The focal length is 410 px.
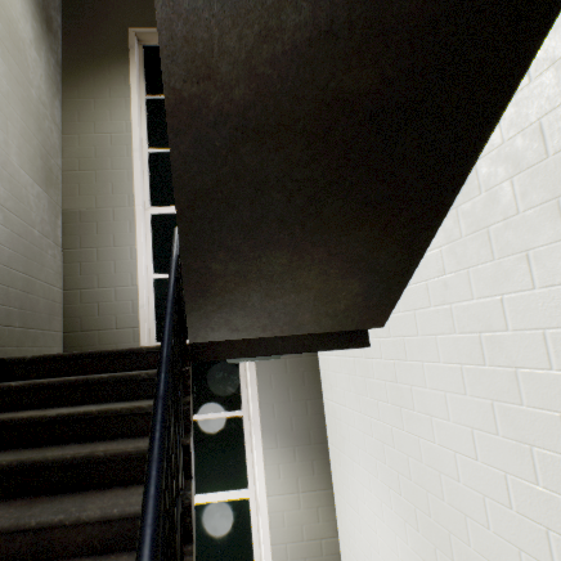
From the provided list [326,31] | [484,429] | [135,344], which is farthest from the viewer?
[135,344]

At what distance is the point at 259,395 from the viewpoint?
4896mm

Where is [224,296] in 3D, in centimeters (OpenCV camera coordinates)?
(-37, 10, 264)

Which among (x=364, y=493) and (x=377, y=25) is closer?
(x=377, y=25)

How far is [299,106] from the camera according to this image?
5.63ft

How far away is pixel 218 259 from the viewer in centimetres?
235

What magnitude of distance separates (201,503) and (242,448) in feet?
2.50

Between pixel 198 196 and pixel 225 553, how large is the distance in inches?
176

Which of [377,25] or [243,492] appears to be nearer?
[377,25]

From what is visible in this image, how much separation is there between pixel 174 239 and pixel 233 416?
2814mm

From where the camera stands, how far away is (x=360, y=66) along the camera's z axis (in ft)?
5.38

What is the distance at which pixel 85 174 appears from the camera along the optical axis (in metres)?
4.89

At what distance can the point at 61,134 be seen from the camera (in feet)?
16.0

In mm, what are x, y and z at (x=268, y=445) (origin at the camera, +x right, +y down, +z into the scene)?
(-170, 1908, 4826)

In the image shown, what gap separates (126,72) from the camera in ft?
17.1

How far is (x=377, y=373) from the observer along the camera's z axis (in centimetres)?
348

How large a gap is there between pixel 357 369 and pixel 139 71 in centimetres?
479

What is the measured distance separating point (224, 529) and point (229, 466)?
68cm

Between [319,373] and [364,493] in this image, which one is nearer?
[364,493]

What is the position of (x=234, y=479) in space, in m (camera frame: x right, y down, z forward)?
(-0.56, 2.33, 4.87)

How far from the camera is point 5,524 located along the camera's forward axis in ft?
5.39

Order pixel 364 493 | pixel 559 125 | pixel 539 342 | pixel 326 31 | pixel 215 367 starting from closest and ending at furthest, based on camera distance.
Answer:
pixel 326 31 → pixel 559 125 → pixel 539 342 → pixel 364 493 → pixel 215 367

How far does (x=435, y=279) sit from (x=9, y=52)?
13.5 feet
